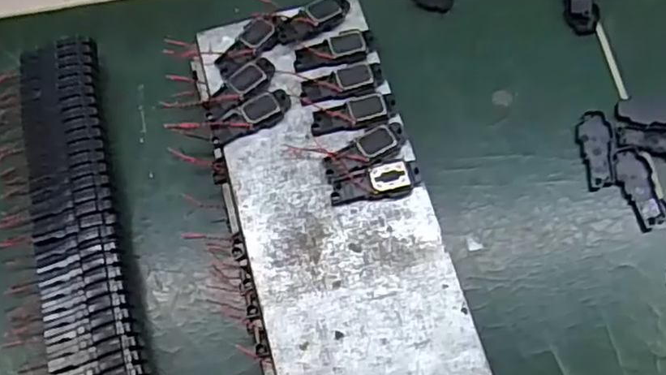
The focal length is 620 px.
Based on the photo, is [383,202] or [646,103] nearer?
[383,202]

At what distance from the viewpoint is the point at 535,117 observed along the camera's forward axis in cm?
30.4

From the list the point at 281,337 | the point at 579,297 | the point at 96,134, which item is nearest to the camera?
the point at 281,337

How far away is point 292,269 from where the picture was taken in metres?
0.250

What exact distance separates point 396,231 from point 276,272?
0.052 m

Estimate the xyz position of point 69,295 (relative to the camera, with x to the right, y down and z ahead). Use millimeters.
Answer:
(-114, 47, 267)

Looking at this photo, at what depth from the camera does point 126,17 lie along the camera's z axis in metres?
0.348

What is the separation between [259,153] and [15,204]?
12.4 cm

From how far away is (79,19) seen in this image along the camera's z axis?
349mm

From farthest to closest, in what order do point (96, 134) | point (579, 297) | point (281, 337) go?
point (96, 134) → point (579, 297) → point (281, 337)

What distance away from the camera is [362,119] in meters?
0.275

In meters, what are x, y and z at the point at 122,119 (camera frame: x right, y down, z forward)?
(-0.106, -0.033, 0.318)

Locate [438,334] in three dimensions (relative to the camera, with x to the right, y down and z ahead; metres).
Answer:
(0.041, 0.057, 0.235)

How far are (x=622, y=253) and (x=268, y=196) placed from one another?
15.9cm

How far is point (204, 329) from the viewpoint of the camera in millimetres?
268

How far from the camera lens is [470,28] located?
331 millimetres

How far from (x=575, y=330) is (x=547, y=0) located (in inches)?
6.98

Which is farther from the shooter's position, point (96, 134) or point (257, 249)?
point (96, 134)

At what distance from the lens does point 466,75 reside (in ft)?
1.043

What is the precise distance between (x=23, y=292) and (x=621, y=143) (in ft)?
0.937

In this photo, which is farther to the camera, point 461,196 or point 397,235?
point 461,196

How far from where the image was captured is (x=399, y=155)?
267 millimetres

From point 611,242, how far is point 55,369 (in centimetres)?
24.7
